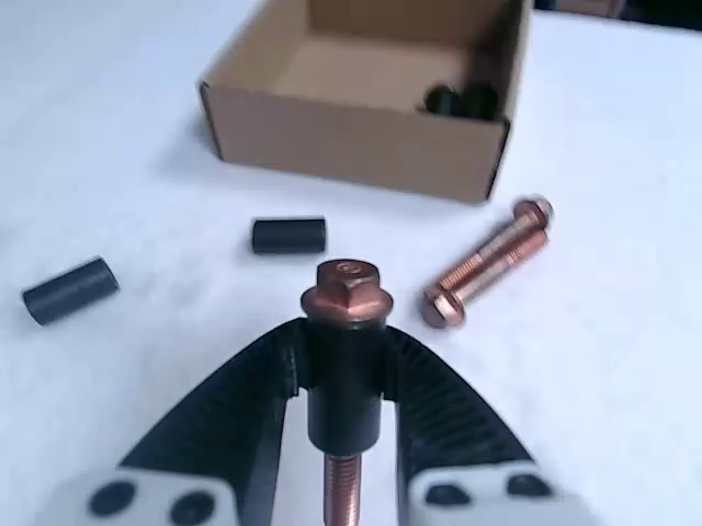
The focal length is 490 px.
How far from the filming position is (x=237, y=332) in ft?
0.702

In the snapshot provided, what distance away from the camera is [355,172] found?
0.261 m

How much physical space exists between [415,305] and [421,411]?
0.417 ft

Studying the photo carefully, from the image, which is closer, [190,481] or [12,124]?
[190,481]

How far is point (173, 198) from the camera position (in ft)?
0.865

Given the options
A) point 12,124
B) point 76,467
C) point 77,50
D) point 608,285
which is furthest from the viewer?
point 77,50

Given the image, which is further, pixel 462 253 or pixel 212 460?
pixel 462 253

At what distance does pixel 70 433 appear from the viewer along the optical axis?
18.9 cm

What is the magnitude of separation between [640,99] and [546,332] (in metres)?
0.191

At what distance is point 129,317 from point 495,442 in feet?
0.601

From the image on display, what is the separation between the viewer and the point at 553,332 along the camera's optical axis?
0.695ft

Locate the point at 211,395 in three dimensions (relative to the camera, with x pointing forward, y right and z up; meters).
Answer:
(0.098, -0.030, -0.026)

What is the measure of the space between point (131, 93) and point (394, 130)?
0.194 metres

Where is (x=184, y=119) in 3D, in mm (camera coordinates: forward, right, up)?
(305, -109, 88)

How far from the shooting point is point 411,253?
239mm

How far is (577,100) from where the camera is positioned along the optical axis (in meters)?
0.311

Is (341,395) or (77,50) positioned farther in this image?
(77,50)

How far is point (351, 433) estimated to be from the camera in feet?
0.415

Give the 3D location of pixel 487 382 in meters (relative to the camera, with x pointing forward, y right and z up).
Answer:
(0.199, 0.050, -0.048)

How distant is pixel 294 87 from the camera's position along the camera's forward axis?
321 millimetres

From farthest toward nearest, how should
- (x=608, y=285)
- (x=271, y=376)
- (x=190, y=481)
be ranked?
(x=608, y=285) > (x=271, y=376) > (x=190, y=481)

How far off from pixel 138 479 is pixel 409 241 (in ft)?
0.601

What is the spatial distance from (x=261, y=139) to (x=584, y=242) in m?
0.171
